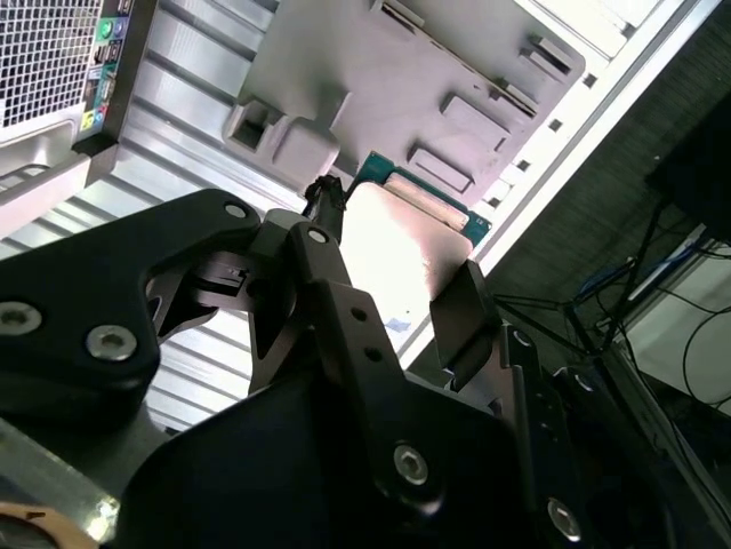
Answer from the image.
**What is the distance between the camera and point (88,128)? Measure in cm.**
35 cm.

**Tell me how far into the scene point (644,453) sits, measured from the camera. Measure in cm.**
10 cm.

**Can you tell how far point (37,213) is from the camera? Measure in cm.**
30 cm.

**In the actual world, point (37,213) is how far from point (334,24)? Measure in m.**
0.25 m.

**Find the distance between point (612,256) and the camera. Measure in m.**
1.36 m.

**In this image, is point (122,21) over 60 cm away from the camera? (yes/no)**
No.

